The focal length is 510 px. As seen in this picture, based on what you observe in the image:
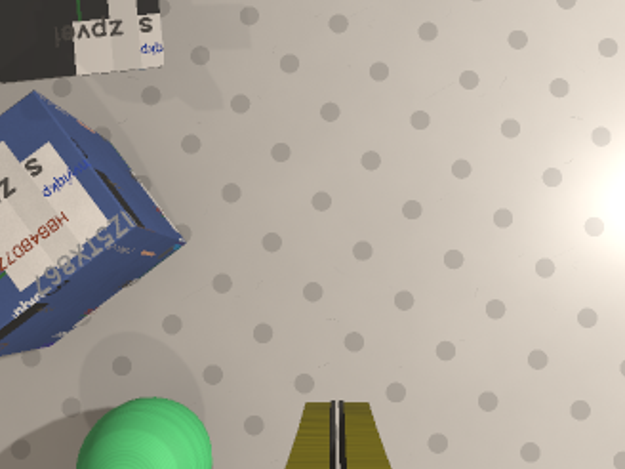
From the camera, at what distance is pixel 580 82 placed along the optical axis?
0.857 feet

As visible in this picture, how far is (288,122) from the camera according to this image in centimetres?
26.3

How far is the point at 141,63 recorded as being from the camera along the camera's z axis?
0.268m

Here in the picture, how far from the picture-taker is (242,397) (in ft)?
0.814

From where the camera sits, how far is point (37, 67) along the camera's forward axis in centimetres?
27.0

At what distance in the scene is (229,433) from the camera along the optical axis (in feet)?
0.808
